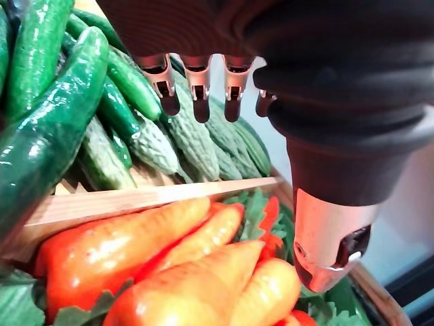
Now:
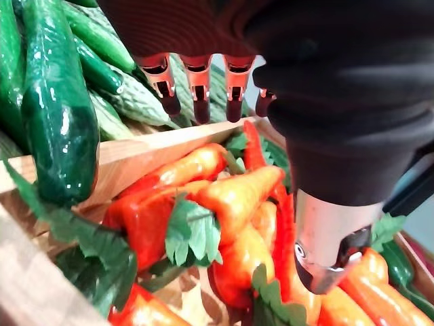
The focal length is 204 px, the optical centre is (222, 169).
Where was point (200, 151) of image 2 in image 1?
[199, 208]
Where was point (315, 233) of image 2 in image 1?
on the gripper
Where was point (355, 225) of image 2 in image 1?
on the gripper
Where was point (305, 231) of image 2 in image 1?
on the gripper
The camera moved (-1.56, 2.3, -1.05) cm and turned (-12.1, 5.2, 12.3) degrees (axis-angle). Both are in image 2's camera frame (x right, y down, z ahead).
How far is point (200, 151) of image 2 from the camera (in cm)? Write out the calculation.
Match in image 1: (199, 208)
Lens distortion: small
Without the rotation = (199, 208) rotated by (12.1, -5.2, -12.3) degrees = (185, 171)
Parallax in y = 171 − 151 = 20 px
Pixels from centre = 171 − 169 = 2 px
Depth = (focal length × move down − pixels from centre × move ahead) / parallax = (204 × 2.3 − 2 × (-1.05)) / 20 = (469.2 − (-2.1)) / 20 = 471.3 / 20 = 23.6 cm
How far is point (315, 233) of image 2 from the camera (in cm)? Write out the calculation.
Match in image 1: it moves with the camera, so can't triangulate
Depth ≈ 8.2 cm
